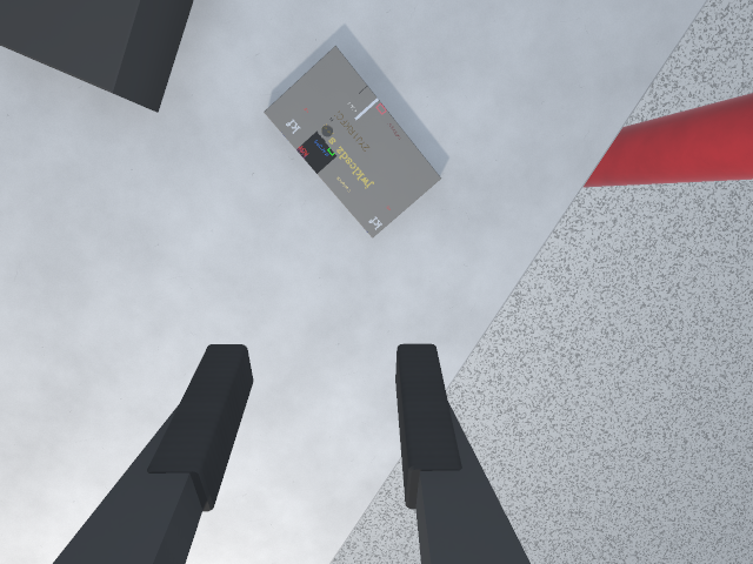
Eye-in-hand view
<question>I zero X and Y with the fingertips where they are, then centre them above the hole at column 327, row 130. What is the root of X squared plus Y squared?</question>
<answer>86 mm</answer>
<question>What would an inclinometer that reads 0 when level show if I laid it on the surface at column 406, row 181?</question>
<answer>0°</answer>
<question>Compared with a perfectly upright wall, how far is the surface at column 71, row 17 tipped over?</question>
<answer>90°</answer>
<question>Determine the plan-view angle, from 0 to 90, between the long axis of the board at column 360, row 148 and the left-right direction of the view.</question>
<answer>49°</answer>
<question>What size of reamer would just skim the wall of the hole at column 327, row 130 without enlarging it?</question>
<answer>8 mm</answer>
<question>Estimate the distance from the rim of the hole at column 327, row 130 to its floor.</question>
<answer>7 mm</answer>
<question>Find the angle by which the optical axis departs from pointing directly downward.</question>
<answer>12°</answer>
